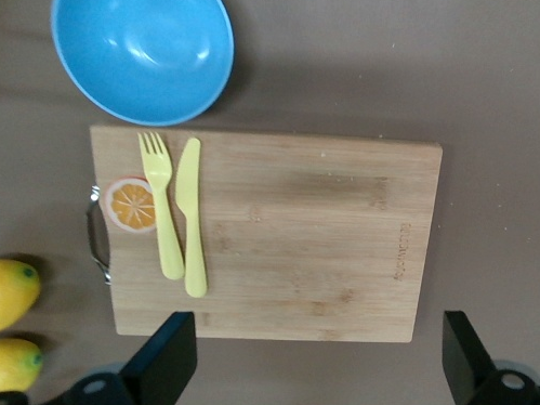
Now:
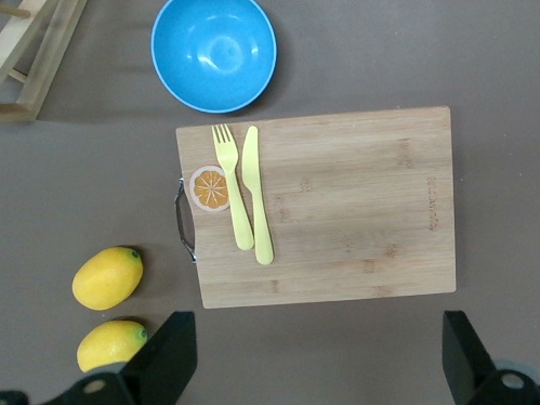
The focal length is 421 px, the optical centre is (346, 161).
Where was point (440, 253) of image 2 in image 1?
[401, 304]
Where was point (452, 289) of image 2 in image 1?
[408, 340]
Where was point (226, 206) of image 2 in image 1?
[152, 228]
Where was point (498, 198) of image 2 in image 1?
[476, 251]
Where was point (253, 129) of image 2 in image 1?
[195, 141]
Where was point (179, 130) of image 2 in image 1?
[94, 129]
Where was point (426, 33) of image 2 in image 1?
[431, 51]
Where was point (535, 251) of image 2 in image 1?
[503, 308]
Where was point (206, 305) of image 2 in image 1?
[119, 331]
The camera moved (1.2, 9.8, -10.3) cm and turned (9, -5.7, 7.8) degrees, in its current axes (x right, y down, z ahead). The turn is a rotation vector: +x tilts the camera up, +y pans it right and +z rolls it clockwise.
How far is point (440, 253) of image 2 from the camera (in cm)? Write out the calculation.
Match in image 1: (401, 304)
Lens distortion: small
Without the rotation = (401, 304) rotated by (-9, 5.7, -7.8) degrees = (475, 374)
Shift in y = 374 − 253 = 121 px
Pixels from centre = 374 − 161 = 213 px
Depth = (focal length × move down − pixels from centre × move ahead) ÷ shift = (421 × 9.8 − 213 × (-10.3)) ÷ 121 = (4125.8 − (-2193.9)) ÷ 121 = 6319.7 ÷ 121 = 52.2 cm
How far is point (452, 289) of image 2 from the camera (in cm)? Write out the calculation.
Match in image 1: (408, 340)
Lens distortion: small
Without the rotation = (408, 340) rotated by (-9, 5.7, -7.8) degrees = (490, 415)
Shift in y = 415 − 289 = 126 px
Pixels from centre = 415 − 161 = 254 px
Depth = (focal length × move down − pixels from centre × move ahead) ÷ shift = (421 × 9.8 − 254 × (-10.3)) ÷ 126 = (4125.8 − (-2616.2)) ÷ 126 = 6742 ÷ 126 = 53.5 cm
